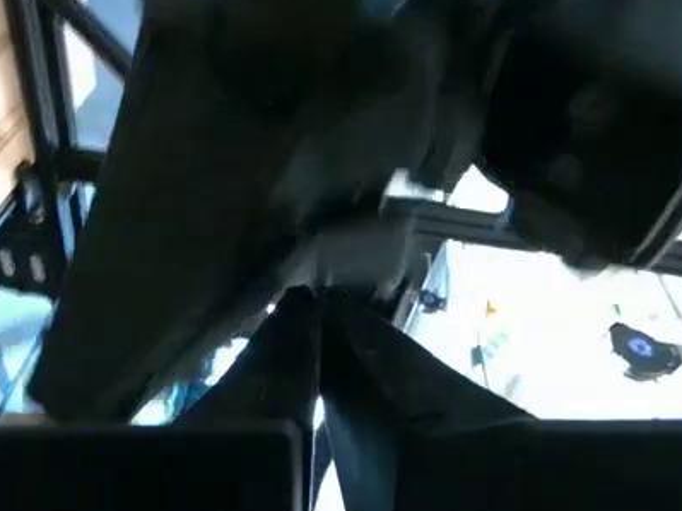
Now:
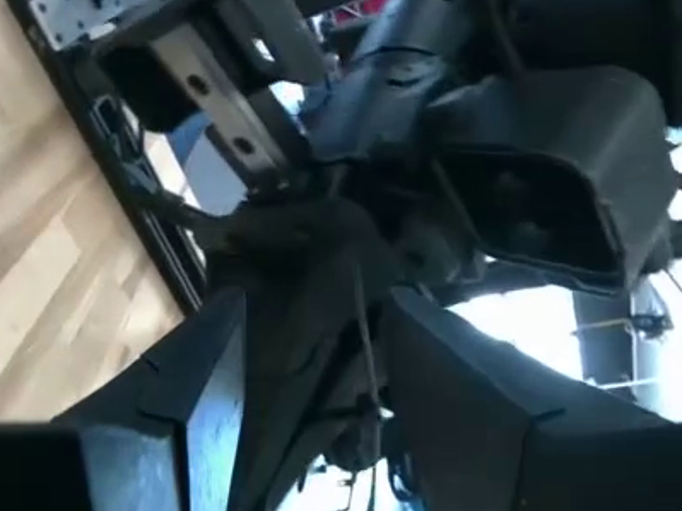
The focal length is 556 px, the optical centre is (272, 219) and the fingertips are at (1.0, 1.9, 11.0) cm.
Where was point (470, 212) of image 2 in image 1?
[493, 111]
